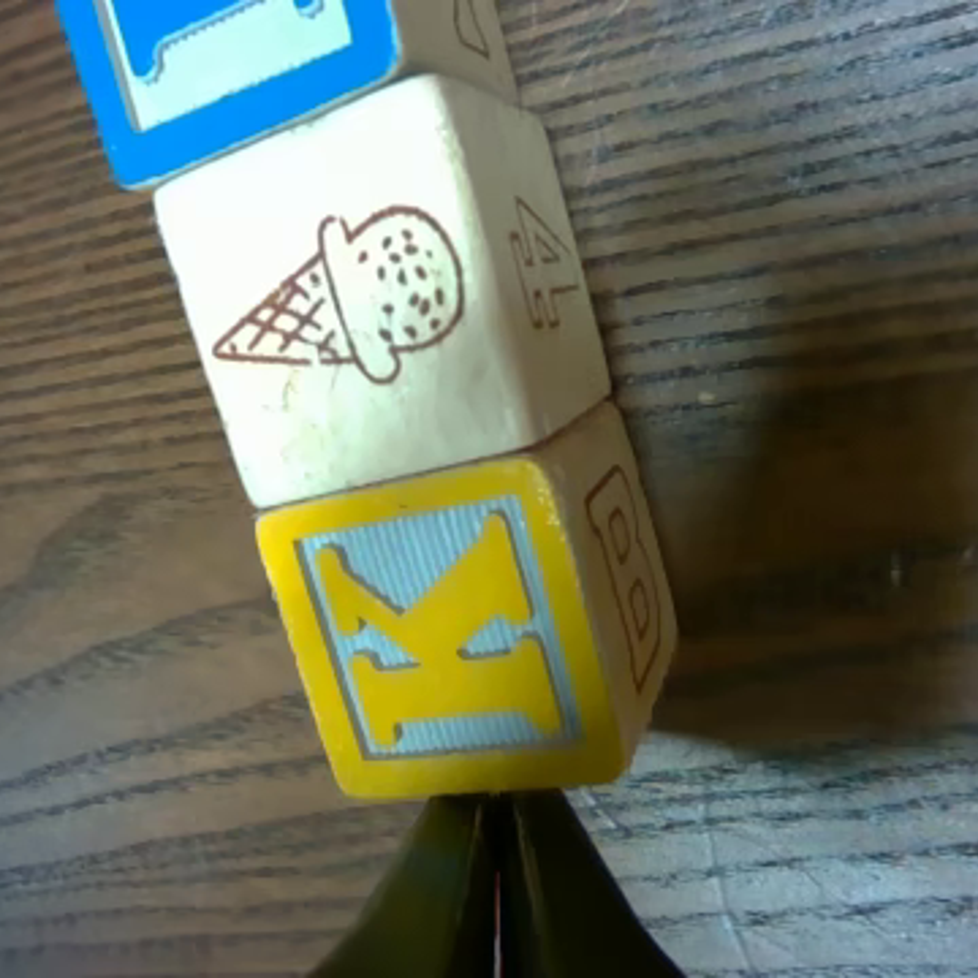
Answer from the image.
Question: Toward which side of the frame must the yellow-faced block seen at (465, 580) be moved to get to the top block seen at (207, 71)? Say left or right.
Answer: left

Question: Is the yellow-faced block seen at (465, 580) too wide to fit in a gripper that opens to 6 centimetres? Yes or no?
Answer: No.

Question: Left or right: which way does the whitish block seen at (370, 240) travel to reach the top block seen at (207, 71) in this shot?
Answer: left

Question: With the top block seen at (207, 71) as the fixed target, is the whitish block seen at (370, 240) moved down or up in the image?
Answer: up

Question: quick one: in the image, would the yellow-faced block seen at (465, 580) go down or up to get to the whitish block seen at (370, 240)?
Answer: up

